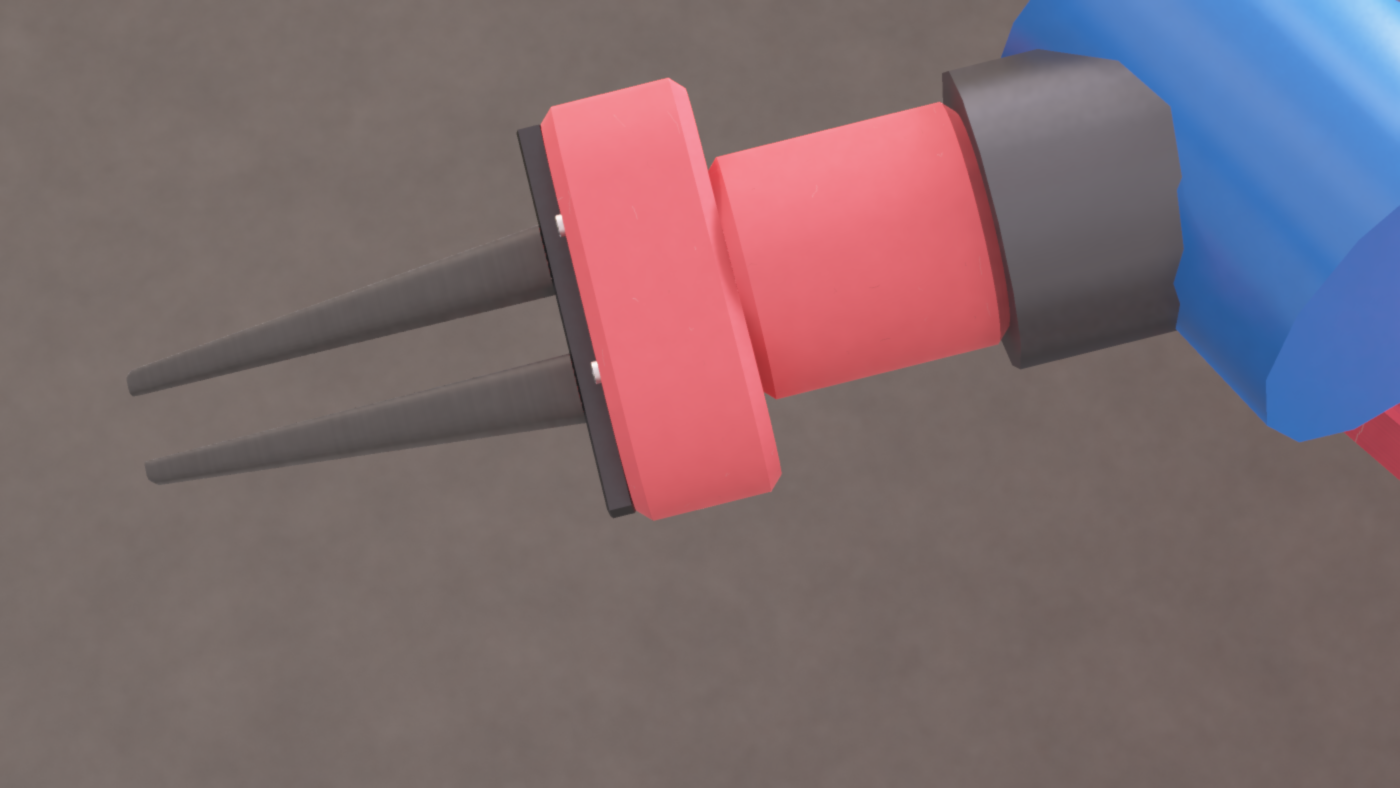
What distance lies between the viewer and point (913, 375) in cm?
208.6

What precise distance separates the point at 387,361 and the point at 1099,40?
1.430 m

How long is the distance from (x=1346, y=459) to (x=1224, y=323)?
1.408 m

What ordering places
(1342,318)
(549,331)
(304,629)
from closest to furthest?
(1342,318) → (304,629) → (549,331)

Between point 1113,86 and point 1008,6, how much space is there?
1620 mm

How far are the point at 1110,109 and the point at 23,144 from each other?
162.1 cm

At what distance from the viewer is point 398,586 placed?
6.510ft

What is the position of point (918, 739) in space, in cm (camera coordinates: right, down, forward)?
(13.3, 21.1, 192.2)

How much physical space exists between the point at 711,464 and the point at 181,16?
165.4cm

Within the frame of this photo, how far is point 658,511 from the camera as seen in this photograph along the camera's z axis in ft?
2.283

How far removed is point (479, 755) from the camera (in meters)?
1.913

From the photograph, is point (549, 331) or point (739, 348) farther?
point (549, 331)

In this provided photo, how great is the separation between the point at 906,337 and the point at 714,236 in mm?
48

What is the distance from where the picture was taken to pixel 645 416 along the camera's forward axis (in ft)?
2.228

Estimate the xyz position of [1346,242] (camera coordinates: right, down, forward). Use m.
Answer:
(0.133, -0.031, 0.650)

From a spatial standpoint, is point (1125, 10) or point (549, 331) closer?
point (1125, 10)

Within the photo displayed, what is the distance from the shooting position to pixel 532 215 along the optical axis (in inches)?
85.17

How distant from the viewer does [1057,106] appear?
682 millimetres

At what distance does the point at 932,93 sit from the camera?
2.233 meters

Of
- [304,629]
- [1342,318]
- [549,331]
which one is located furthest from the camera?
[549,331]

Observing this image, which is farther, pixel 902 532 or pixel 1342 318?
pixel 902 532

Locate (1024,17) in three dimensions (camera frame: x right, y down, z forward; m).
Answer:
(0.072, -0.084, 0.703)

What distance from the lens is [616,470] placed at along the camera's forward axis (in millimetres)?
697
